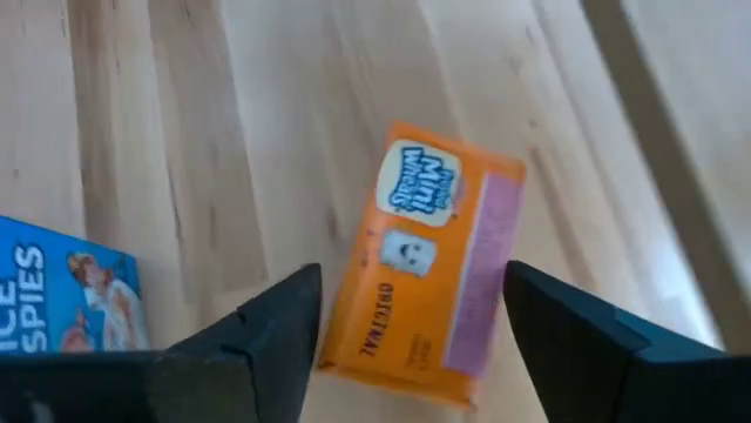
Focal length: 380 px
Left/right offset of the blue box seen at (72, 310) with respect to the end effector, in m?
left: 0.123 m
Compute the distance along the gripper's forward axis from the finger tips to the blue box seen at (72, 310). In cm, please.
1.9 cm
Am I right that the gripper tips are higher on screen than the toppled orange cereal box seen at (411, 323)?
yes
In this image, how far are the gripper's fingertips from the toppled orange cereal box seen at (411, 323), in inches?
0.7 in
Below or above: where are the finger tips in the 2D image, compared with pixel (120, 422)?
above
